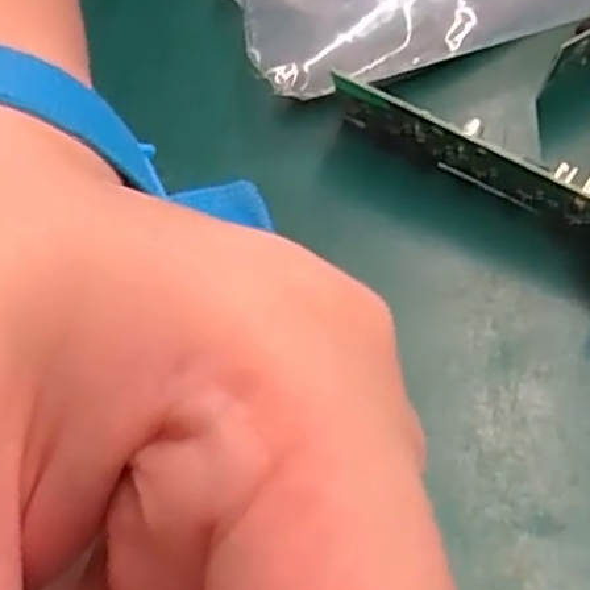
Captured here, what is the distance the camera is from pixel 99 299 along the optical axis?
0.256ft

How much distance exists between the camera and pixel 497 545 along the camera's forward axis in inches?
6.63

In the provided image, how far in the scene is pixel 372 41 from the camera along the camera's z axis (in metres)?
0.225

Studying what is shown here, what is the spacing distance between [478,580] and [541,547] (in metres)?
0.014

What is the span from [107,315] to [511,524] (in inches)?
4.65

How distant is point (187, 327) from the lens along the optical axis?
0.240 ft

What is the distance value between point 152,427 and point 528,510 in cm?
11.8

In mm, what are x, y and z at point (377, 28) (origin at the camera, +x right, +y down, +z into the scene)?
(22, -70, 223)

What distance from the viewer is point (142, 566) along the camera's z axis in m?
0.076

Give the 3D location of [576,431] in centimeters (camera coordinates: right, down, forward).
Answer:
(5.8, 2.8, 18.0)

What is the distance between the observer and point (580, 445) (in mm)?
178

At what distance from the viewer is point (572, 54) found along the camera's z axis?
21.5cm

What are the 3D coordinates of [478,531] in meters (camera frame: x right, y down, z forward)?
(0.035, 0.045, 0.170)

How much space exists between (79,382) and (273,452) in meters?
0.019

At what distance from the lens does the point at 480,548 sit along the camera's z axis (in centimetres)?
16.8

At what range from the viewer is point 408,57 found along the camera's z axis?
8.89 inches

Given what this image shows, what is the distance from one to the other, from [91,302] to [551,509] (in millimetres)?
122
